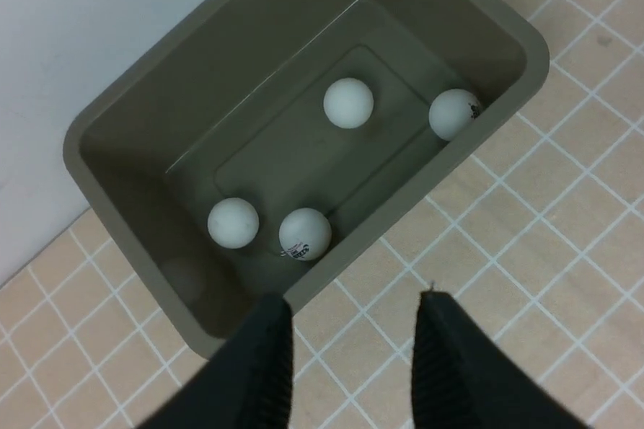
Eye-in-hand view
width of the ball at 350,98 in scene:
39 millimeters
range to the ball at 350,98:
509 millimeters
